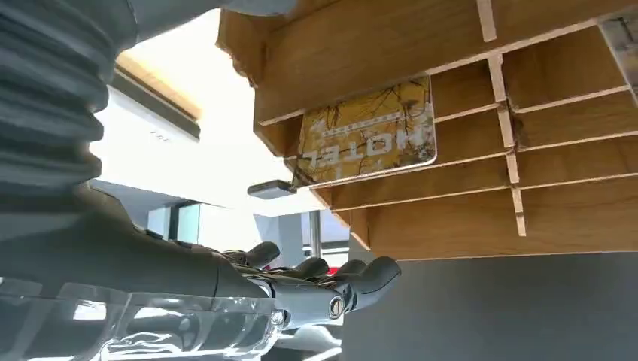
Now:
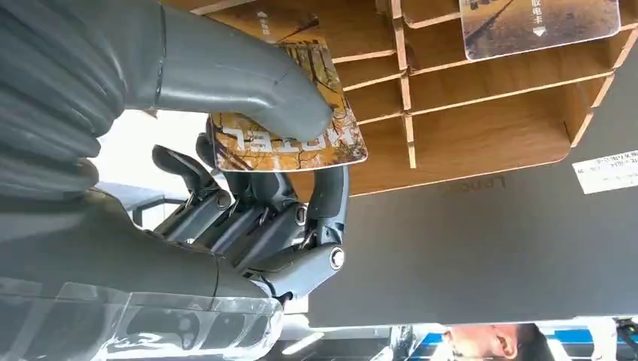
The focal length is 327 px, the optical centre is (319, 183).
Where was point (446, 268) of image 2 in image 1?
[509, 341]
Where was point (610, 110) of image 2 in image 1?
out of view
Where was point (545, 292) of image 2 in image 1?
out of view
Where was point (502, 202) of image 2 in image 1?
[587, 271]
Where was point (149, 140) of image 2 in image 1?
[190, 156]
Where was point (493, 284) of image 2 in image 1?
out of view
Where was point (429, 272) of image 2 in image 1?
[488, 343]
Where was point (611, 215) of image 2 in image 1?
out of view
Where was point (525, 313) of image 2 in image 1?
out of view
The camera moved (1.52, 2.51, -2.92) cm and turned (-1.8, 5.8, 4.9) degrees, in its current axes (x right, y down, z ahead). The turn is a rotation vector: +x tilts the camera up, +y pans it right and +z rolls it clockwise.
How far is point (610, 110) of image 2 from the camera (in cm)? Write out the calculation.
In image 1: out of view, so can't triangulate
Depth by eye ≈ 28.1 cm
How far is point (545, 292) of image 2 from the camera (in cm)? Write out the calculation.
In image 1: out of view, so can't triangulate
Depth by eye ≈ 26.0 cm
